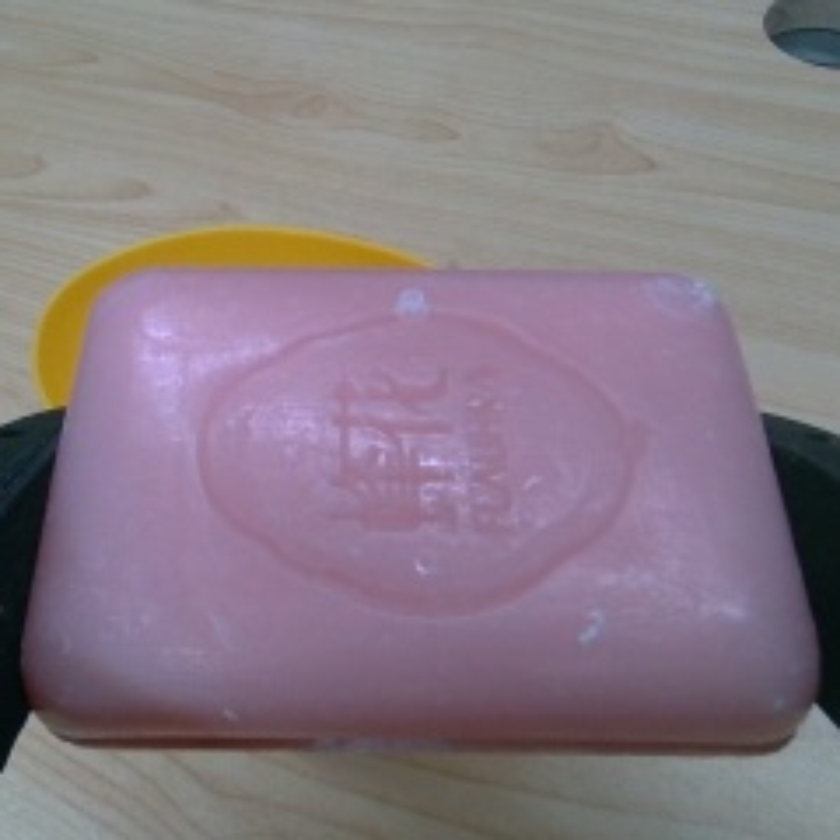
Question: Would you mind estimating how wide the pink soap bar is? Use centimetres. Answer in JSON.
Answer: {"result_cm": 4.9}

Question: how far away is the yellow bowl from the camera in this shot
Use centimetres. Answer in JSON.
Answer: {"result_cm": 18.1}

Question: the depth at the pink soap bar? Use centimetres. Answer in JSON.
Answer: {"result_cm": 7.2}

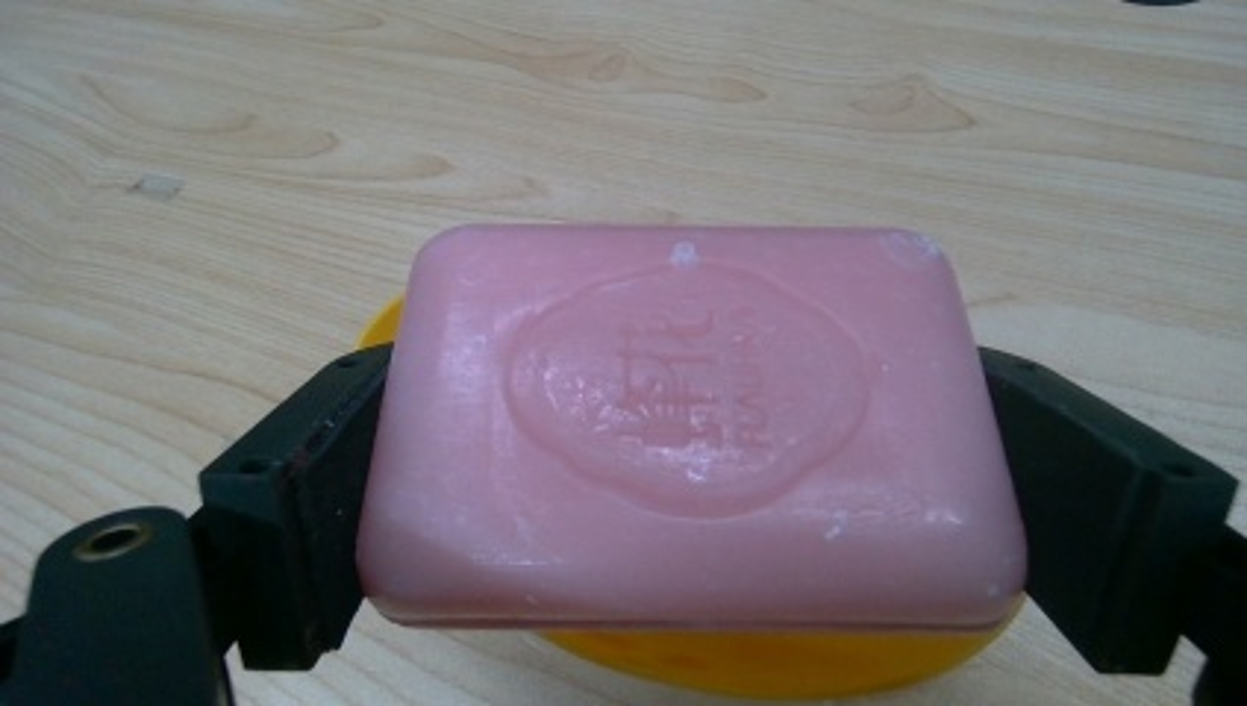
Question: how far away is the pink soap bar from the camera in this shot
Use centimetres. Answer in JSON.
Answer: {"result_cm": 7.2}

